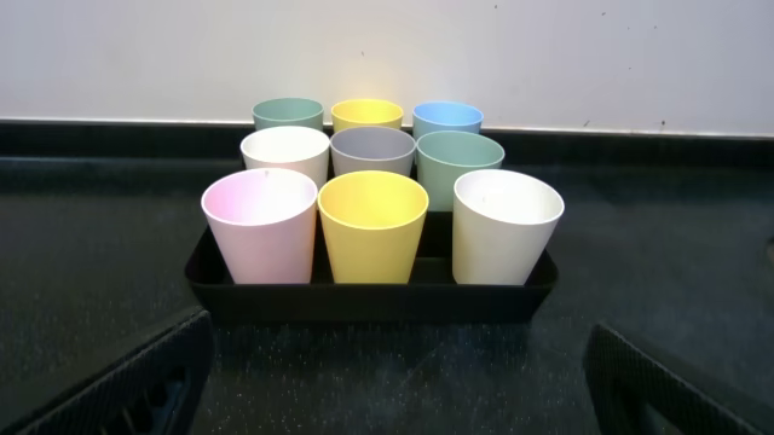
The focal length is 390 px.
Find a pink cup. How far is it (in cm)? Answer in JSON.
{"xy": [259, 207], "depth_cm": 28.8}
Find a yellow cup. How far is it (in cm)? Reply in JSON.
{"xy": [371, 201], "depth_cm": 29.7}
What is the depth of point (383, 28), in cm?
42.2
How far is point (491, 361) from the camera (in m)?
0.260
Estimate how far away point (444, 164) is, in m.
0.307
